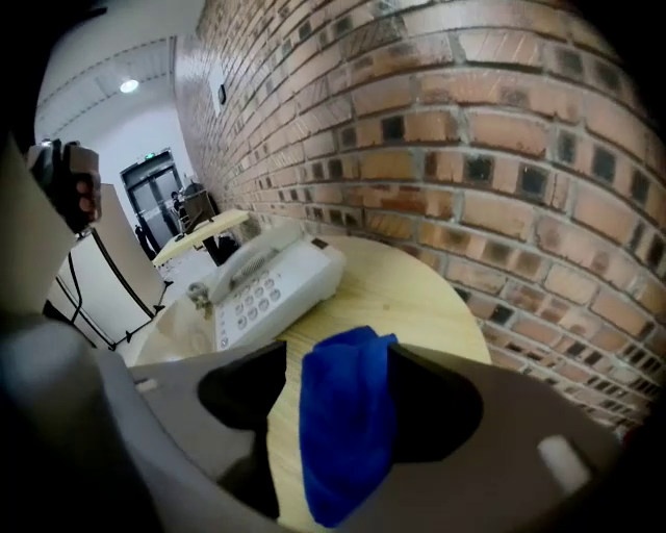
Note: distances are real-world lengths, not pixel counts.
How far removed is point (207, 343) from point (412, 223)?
0.426m

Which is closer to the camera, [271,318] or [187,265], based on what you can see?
[271,318]

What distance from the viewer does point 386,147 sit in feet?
0.766

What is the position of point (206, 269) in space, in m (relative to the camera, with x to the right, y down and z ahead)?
(-1.896, 0.033, 1.949)

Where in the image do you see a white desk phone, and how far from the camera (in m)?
(261,286), 0.210 m

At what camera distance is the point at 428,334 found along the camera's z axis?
0.546 ft

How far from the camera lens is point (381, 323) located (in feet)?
0.631

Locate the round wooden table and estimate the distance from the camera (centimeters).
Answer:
(416, 286), 23.0 centimeters

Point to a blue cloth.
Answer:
[343,428]

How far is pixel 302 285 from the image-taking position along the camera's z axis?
0.186 metres

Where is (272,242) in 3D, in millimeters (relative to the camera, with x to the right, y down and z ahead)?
(-105, -41, 251)

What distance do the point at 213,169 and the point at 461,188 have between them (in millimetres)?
1994

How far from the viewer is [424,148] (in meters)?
0.194

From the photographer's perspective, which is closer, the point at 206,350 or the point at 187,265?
the point at 206,350

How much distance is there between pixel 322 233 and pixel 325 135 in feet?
0.948

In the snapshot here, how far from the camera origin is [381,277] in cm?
26.1

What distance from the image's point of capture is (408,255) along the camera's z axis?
0.299 metres

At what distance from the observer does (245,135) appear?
0.523 metres

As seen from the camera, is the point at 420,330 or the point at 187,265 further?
the point at 187,265

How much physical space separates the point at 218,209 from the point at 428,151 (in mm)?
3059
